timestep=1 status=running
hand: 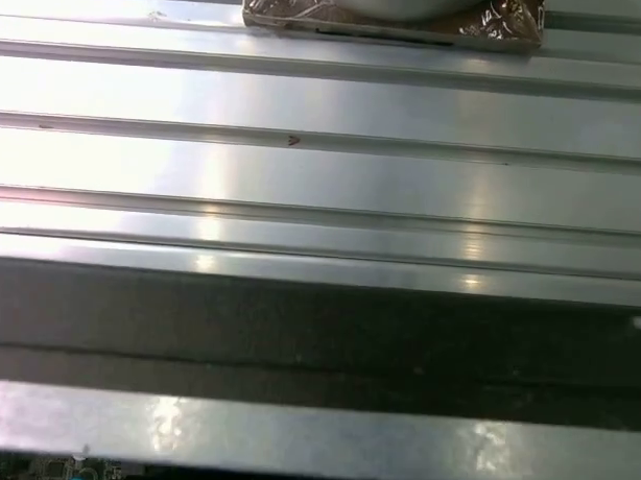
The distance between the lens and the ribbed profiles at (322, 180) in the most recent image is 22.3 cm.
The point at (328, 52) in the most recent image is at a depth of 22.7 cm.
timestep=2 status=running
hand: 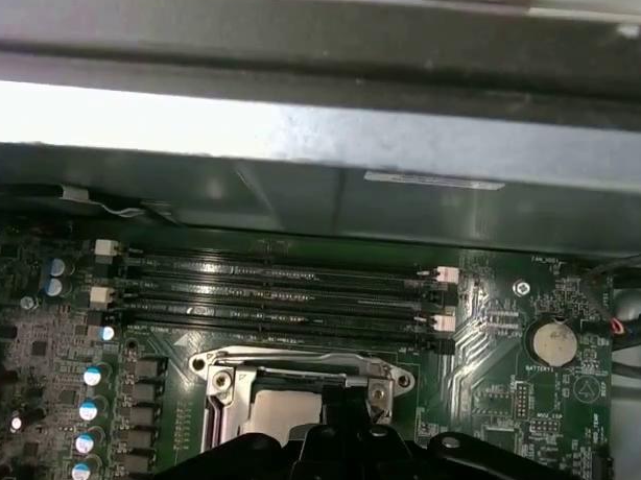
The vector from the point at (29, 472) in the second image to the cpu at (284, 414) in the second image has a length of 11.8 cm.
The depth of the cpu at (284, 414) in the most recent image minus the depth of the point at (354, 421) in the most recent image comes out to 5.4 cm.
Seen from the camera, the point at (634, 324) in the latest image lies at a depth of 20.1 cm.
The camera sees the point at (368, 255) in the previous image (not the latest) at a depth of 22.0 cm.
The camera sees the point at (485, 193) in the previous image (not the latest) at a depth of 22.3 cm.
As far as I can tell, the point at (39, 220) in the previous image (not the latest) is 21.8 cm from the camera.
